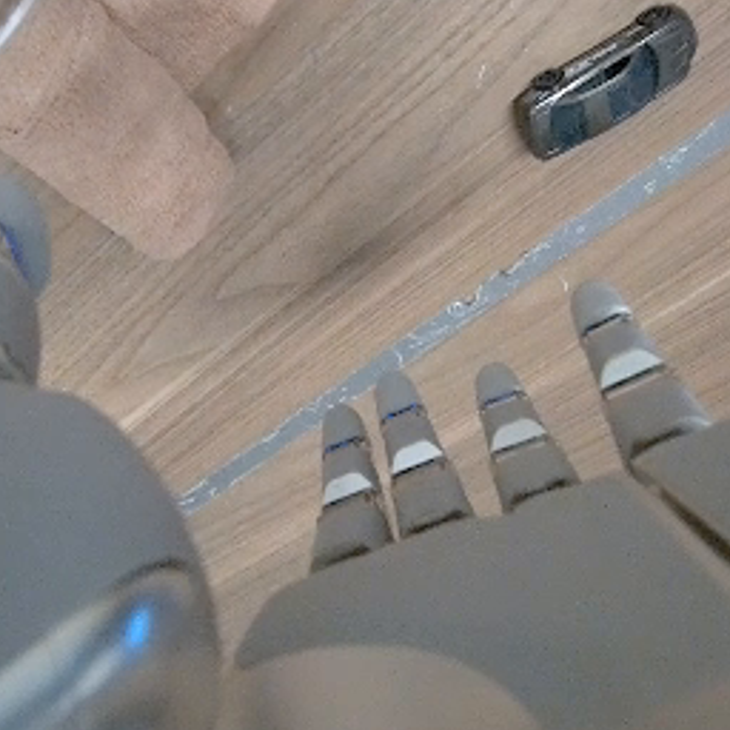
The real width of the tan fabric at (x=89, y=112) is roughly 50 millimeters.
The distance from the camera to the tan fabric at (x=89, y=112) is 193 millimeters.
